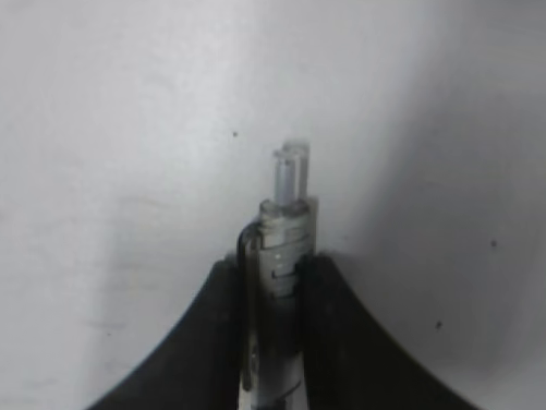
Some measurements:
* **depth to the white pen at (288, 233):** 4.0 in.
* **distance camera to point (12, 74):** 3.9 in.
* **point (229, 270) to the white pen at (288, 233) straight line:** 0.6 in.
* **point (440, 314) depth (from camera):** 4.4 in.
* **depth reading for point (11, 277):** 4.6 in.
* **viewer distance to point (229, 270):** 4.3 in.
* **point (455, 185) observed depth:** 4.0 in.
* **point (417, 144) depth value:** 3.9 in.
